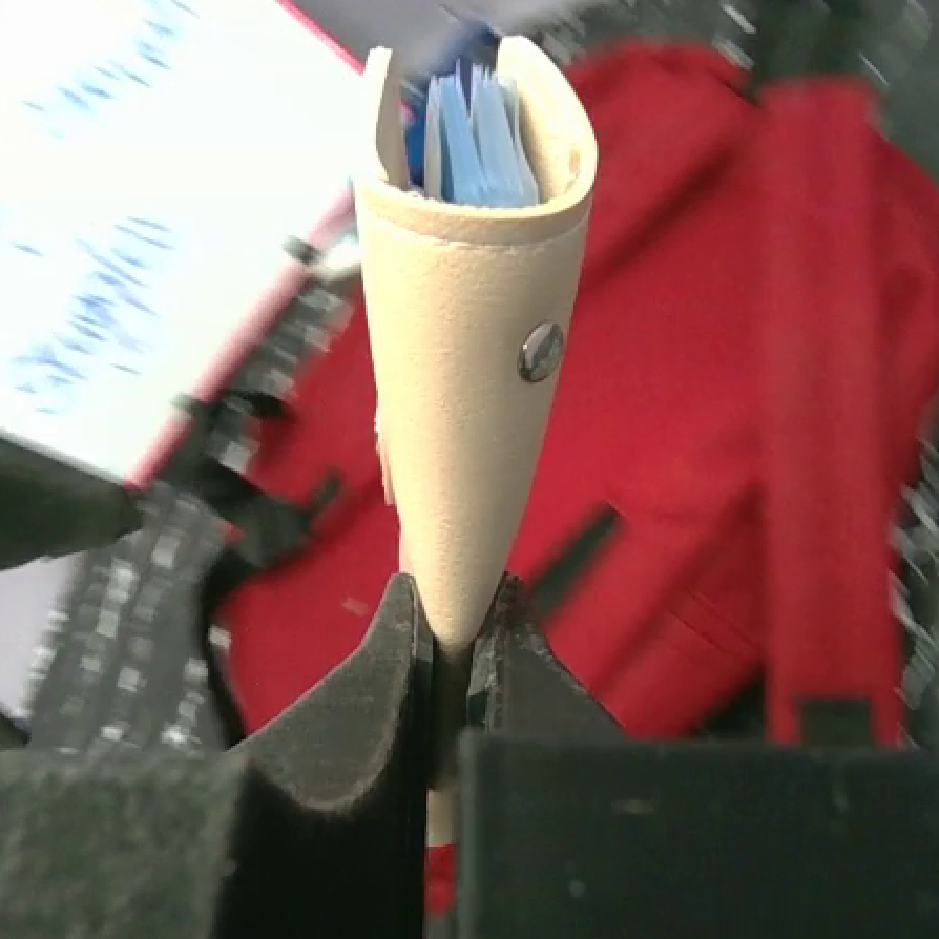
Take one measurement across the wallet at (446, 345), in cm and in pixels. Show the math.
Real span ≈ 2.1 cm
Endpoints: (371, 335), (560, 361)
Span in pixels = √((560 − 371)² + (361 − 335)²) = 191 px
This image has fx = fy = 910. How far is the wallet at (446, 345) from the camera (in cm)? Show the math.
Distance from the camera = focal length × real span ÷ span in pixels = 910 × 2.1 ÷ 191 = 10.0 cm
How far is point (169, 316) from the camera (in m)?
0.703
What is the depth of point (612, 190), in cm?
43.0
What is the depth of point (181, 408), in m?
0.719
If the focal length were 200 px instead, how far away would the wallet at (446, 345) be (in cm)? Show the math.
Distance from the camera = focal length × real span ÷ span in pixels = 200 × 2.1 ÷ 191 = 2.2 cm
